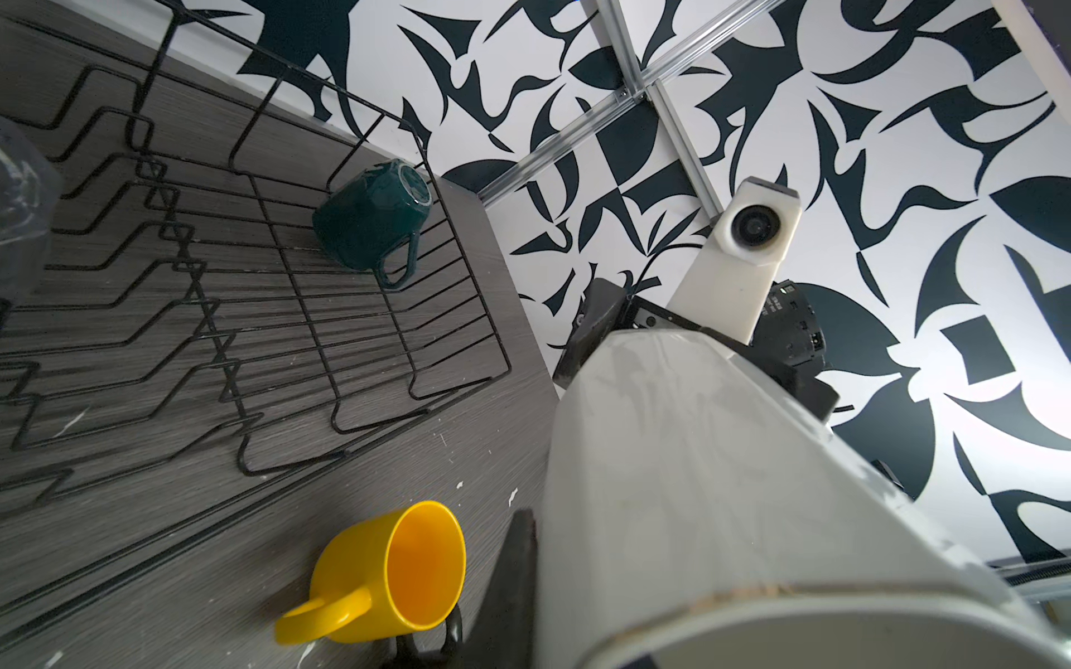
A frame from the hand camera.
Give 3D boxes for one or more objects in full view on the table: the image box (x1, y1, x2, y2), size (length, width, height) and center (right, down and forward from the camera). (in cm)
- yellow mug: [275, 501, 466, 644]; [11.3, 8.2, 10.0]; [-13.3, 17.4, 30.7] cm

